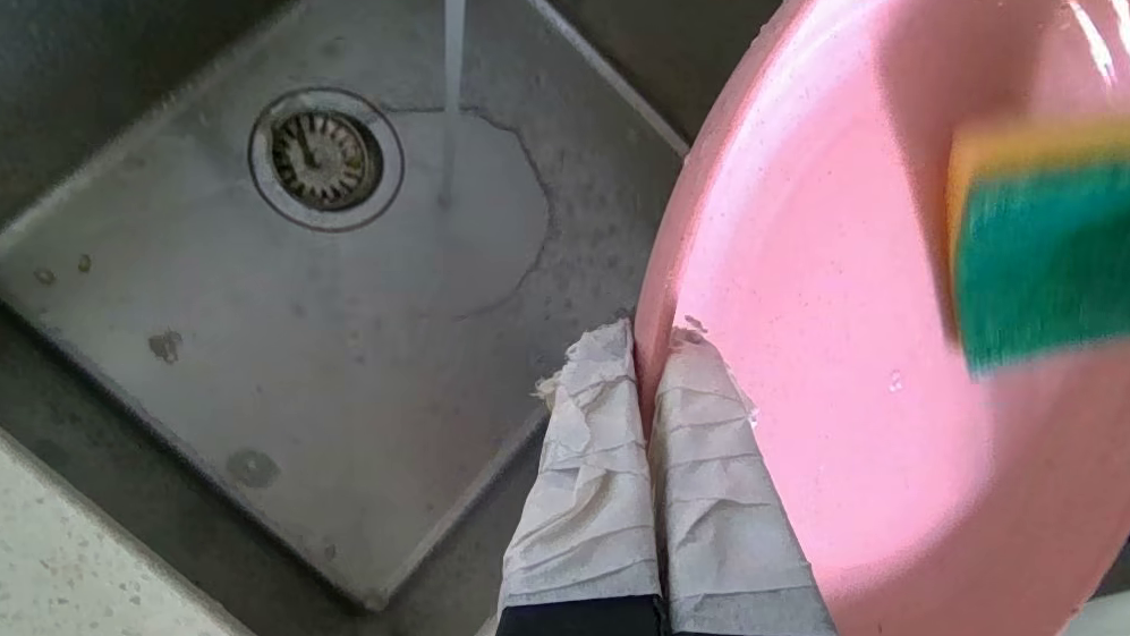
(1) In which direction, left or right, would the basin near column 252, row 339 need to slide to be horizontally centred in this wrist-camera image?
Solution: Right.
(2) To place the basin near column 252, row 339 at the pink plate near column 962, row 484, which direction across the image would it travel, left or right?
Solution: Right.
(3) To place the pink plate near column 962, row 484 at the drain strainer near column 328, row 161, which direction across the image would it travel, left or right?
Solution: Left.
